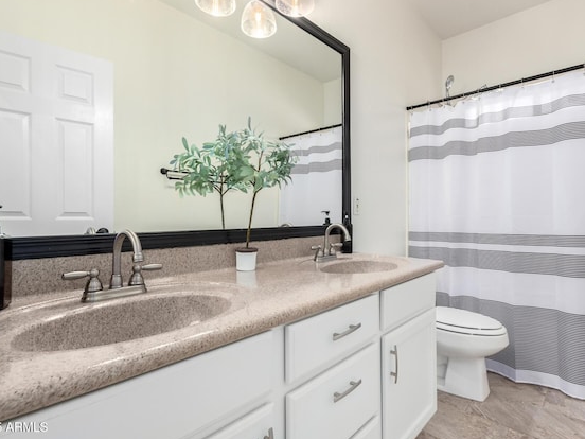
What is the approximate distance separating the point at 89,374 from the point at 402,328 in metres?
1.04

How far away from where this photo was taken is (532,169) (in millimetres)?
1826

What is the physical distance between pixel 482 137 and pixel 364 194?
2.89ft

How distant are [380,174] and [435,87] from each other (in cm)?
128

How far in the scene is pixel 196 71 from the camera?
1.23 m

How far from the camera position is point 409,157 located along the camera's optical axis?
2.33 meters

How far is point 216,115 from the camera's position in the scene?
4.19 ft

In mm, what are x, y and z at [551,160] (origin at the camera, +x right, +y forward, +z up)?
(1503, 1766, 340)

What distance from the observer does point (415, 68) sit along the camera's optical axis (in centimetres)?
248

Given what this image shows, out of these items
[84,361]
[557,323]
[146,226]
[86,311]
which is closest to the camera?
[84,361]

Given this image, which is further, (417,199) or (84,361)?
(417,199)

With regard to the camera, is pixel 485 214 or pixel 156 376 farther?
pixel 485 214

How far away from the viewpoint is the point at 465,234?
81.9 inches

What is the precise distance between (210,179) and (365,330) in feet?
2.55

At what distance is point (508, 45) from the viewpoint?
2.52 m

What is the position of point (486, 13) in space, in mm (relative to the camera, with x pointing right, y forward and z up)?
(1551, 2465, 1640)

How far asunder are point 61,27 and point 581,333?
2629 millimetres

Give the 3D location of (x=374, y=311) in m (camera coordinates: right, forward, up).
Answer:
(0.28, 1.05, -0.31)

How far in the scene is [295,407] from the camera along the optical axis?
0.77 m

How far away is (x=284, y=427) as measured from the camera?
758 mm

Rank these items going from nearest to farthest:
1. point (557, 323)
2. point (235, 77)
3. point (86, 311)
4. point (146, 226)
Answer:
point (86, 311)
point (146, 226)
point (235, 77)
point (557, 323)

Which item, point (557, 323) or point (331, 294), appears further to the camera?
point (557, 323)

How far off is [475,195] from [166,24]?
194 cm
